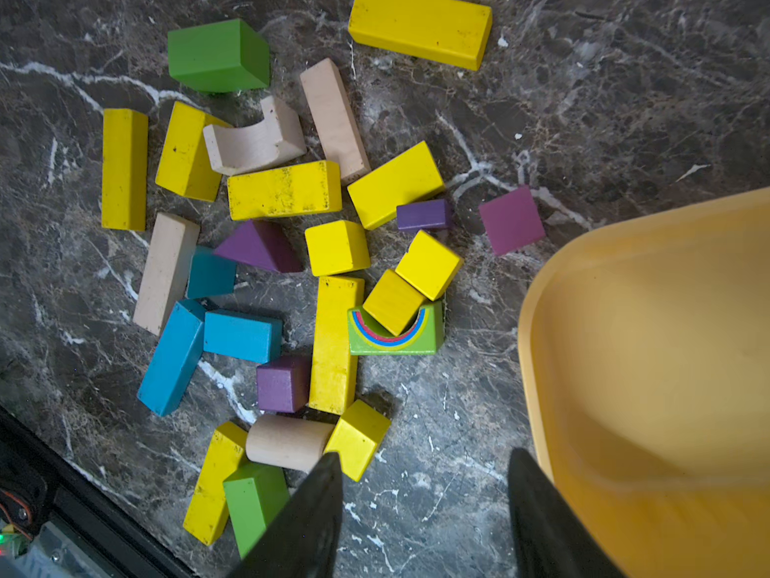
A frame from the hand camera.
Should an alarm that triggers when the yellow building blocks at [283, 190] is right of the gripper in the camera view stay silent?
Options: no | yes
yes
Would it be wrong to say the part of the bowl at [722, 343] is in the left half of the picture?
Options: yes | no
yes
